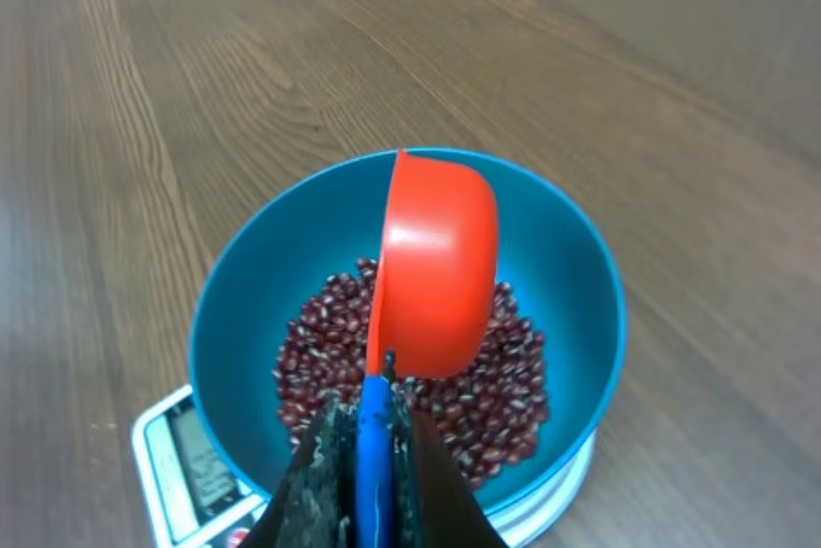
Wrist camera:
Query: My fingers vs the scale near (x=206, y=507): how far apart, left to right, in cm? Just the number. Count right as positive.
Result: -8.8
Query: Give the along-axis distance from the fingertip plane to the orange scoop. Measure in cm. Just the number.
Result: 5.4
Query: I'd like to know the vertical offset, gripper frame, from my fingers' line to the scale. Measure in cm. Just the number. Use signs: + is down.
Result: 15.5
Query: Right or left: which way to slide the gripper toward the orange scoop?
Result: right
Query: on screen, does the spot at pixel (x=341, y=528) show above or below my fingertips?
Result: below
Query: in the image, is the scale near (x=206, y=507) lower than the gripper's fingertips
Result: yes
